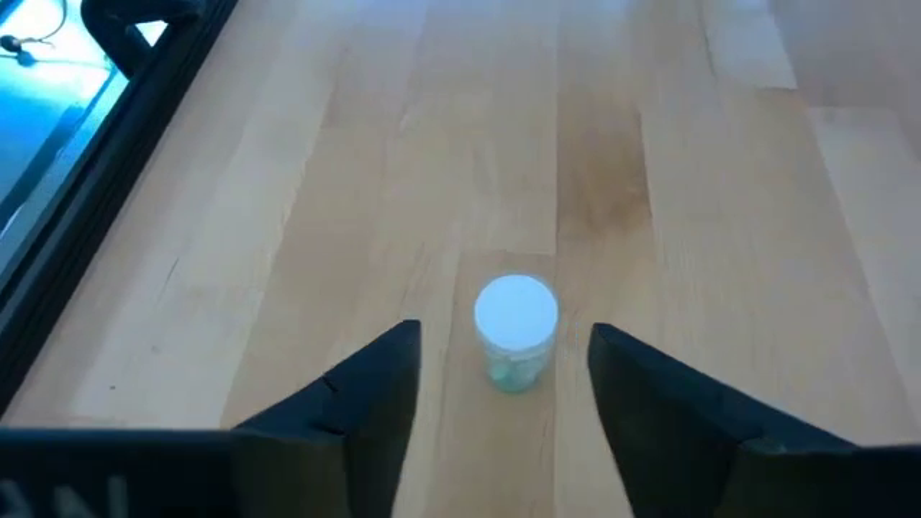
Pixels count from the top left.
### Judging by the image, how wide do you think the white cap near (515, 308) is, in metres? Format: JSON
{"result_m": 0.027}

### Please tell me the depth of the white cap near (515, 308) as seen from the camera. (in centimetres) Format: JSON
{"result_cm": 15.0}

